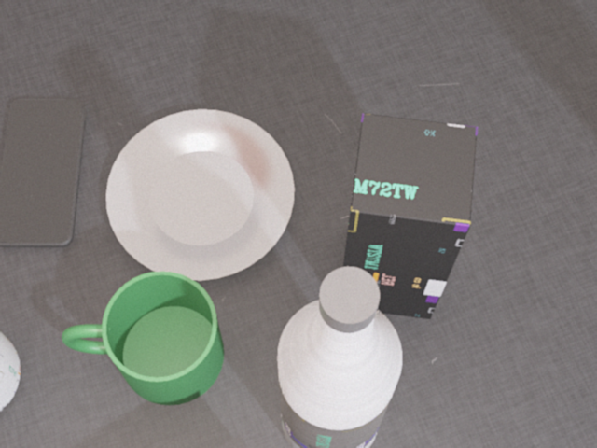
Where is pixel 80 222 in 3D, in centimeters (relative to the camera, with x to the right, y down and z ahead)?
(-18.6, -0.1, 82.5)

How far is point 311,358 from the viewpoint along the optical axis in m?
0.550

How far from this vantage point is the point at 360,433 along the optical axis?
0.637 m

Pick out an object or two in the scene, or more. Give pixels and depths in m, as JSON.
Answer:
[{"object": "bottle", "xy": [338, 365], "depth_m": 0.540}, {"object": "mug", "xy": [159, 337], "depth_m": 0.782}]

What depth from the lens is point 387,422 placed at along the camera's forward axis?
0.760 metres

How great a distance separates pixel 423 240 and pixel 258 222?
209 millimetres

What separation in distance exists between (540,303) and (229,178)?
0.925 ft

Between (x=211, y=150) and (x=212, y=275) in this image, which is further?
(x=211, y=150)

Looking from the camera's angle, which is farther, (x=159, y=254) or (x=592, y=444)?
(x=159, y=254)

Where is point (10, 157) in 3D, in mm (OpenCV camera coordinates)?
(-250, -58, 840)

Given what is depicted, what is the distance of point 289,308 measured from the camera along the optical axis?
796 millimetres

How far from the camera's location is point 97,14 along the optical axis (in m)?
0.908

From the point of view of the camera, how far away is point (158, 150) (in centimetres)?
84.1

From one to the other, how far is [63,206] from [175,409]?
19.9 centimetres

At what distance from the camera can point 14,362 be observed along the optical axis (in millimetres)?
754

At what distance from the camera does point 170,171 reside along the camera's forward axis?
2.756 feet

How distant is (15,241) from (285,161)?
237 millimetres

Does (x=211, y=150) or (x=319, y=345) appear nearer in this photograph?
(x=319, y=345)
